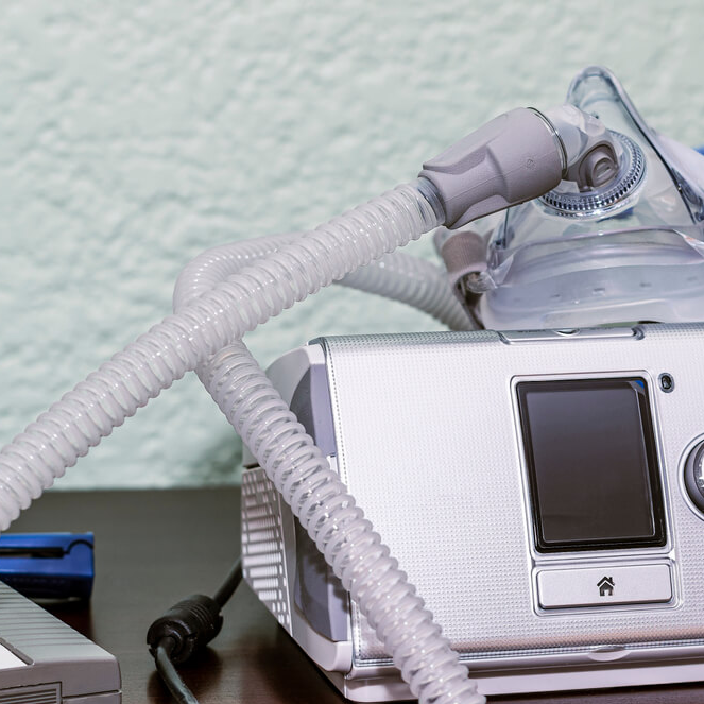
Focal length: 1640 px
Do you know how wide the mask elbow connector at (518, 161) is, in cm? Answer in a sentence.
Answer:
Width-wise, the mask elbow connector at (518, 161) comes in at 3.0 centimetres.
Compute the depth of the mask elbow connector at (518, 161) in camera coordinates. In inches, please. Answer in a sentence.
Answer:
The mask elbow connector at (518, 161) lies at roughly 21.6 inches from the camera.
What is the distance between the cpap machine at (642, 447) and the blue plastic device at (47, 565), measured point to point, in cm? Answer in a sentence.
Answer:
In the real scene, the cpap machine at (642, 447) and the blue plastic device at (47, 565) are separated by 24.0 centimetres, point to point.
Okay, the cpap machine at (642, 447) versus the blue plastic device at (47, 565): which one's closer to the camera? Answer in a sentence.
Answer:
Measured from the camera, the closer of the cpap machine at (642, 447) and the blue plastic device at (47, 565) is the cpap machine.
